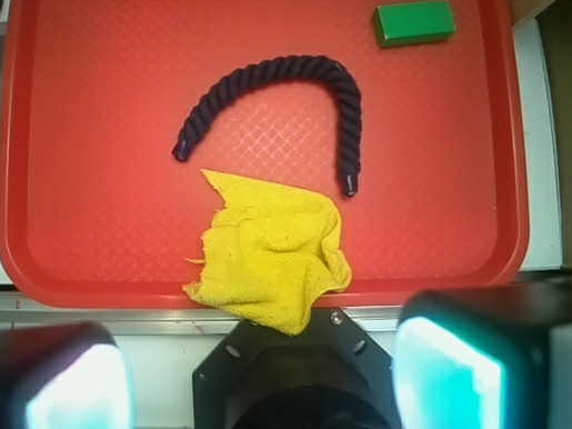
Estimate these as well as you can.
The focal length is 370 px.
[INFO] lens-to-red tray at (18, 167) distance: 27.5cm
[INFO] camera range to the surface at (51, 186): 28.0cm
[INFO] the green block at (414, 23) depth value: 29.6cm
